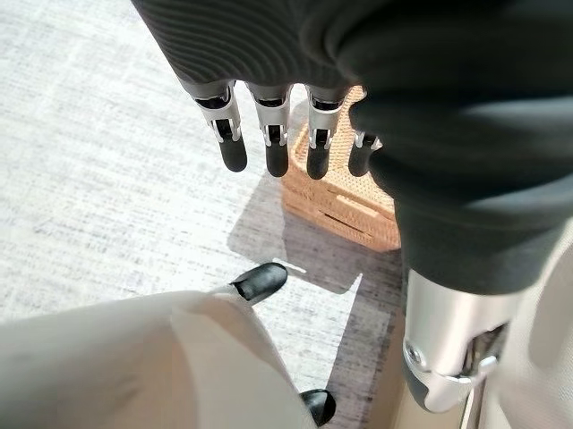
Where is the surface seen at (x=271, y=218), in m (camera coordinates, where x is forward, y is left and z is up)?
(0.630, 0.049, 0.024)

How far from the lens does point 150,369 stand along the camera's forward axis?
0.117 m

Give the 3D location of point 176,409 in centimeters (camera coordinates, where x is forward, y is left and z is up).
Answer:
(13.5, 5.7, -8.9)

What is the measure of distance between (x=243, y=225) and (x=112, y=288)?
0.960 feet

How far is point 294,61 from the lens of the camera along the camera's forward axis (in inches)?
2.87

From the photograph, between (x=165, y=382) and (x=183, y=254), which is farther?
(x=183, y=254)

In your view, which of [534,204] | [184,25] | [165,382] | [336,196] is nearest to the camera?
[534,204]

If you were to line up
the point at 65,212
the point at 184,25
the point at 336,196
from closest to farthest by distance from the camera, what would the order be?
the point at 184,25 < the point at 336,196 < the point at 65,212

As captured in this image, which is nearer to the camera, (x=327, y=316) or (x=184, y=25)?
(x=184, y=25)

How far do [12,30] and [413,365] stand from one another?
1.035 metres

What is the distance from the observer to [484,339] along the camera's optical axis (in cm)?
6.5

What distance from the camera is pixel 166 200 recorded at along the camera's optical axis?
0.610m

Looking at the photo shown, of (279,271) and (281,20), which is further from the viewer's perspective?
(279,271)

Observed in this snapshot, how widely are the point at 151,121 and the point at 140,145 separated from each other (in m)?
0.063

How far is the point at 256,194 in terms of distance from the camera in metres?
0.637

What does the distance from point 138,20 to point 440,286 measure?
3.007 feet

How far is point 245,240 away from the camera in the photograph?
0.613 metres

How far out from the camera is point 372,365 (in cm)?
59.3

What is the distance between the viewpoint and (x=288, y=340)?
0.581 metres

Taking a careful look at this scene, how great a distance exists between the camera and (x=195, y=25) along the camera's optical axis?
69 mm

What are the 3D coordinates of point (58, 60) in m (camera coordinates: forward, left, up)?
(0.640, 0.548, 0.394)

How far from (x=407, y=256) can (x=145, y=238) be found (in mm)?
625

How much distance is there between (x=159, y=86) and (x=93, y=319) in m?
0.653
